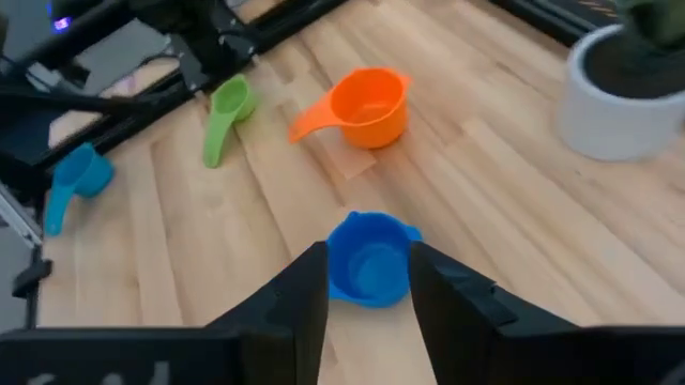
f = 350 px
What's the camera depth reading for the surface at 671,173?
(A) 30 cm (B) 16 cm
A
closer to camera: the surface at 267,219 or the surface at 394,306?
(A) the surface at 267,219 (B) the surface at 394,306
B
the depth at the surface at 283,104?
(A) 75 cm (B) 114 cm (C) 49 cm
C
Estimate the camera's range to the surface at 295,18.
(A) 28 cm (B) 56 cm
B
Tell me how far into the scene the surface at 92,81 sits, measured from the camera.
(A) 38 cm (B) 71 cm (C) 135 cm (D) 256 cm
B
